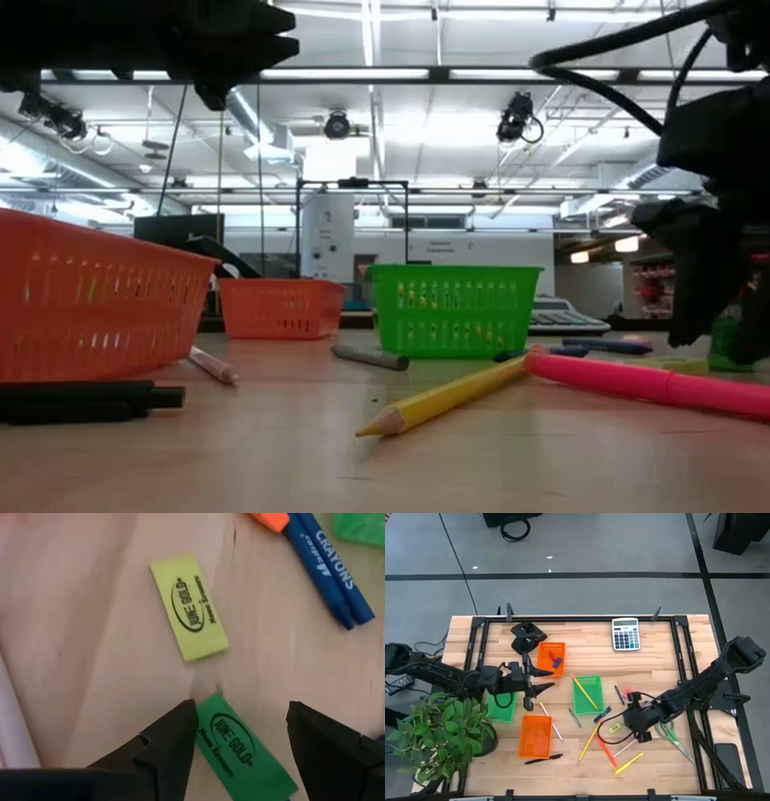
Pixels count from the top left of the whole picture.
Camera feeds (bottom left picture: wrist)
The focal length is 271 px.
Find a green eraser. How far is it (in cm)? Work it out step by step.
Location: (245, 751)
Edges: (215, 774), (260, 740)
Size in pixels = sqrt((260 - 215)^2 + (774 - 740)^2) = 56 px
Real size ≈ 2.3 cm
Distance from the camera = focal length * real size / size in pixels = 271 * 2.3 / 56 = 11.1 cm
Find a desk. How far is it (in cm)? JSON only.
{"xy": [103, 612], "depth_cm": 11.4}
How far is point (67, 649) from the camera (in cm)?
11.0
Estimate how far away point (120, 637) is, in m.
0.114
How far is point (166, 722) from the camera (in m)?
0.083
